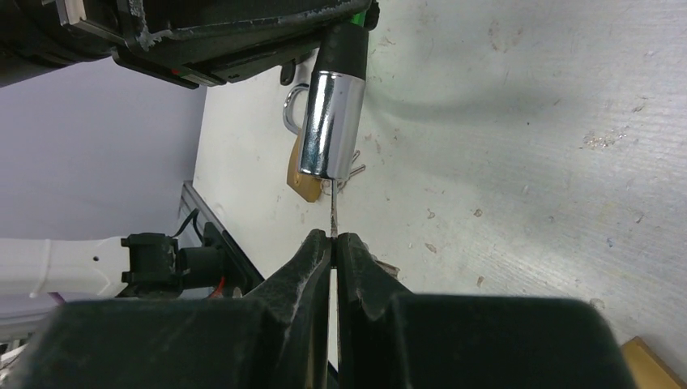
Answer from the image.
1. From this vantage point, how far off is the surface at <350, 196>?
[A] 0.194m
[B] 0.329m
B
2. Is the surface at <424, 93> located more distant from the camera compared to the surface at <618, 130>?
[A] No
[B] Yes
B
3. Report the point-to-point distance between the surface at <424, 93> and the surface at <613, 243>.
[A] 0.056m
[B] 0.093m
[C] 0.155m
C
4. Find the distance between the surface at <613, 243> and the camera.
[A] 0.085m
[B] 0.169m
B
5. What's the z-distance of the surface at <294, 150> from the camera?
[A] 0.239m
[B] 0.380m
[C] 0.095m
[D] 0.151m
B
